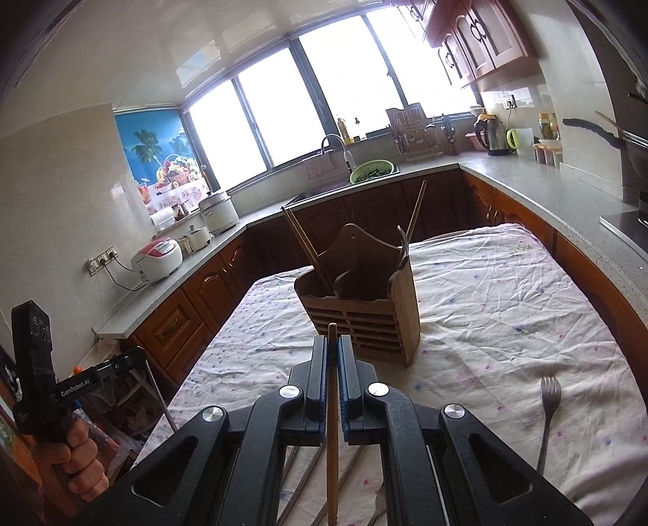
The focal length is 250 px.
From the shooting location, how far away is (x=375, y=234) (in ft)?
4.849

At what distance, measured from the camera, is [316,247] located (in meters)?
1.622

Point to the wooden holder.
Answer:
(360, 299)

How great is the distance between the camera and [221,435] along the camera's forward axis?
0.179ft

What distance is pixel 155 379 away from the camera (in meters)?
0.908

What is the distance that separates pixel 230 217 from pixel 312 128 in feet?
3.409

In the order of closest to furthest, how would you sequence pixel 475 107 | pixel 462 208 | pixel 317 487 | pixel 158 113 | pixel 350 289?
pixel 317 487, pixel 350 289, pixel 462 208, pixel 475 107, pixel 158 113

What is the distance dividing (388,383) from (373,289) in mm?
129

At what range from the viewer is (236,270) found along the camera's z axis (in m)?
1.499

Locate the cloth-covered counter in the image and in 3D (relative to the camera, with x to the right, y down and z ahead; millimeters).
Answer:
(506,304), at (281, 42, 323)

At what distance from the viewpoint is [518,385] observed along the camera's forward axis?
211 millimetres

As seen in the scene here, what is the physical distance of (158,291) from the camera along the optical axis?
3.361 feet

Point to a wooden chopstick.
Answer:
(332, 424)

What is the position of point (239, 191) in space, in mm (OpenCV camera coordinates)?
(-842, -813, 2150)

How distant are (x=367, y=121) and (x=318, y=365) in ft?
6.988

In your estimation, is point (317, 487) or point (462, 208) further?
point (462, 208)

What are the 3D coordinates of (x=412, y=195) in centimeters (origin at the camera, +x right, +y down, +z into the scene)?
(46.8, -46.1, 129.3)

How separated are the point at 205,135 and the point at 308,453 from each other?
2768mm

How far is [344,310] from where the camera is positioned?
31.5 centimetres

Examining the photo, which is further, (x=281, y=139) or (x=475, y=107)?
(x=281, y=139)
